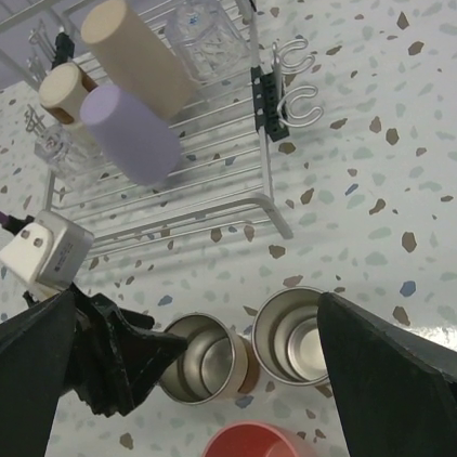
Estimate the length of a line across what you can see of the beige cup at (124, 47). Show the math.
Actual size ≈ 14.4 cm
Endpoints: (91, 11), (181, 109)
Size in the image = √((181 - 91)² + (109 - 11)²) = 133 px
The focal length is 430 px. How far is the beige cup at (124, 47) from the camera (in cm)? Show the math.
Distance = focal length · actual size / size in the image = 430 · 14.4 / 133 = 46.6 cm
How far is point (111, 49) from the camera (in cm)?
44.4
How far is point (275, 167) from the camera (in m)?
0.493
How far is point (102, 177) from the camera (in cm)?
62.1
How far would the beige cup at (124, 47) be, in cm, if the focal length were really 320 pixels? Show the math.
Distance = focal length · actual size / size in the image = 320 · 14.4 / 133 = 34.6 cm
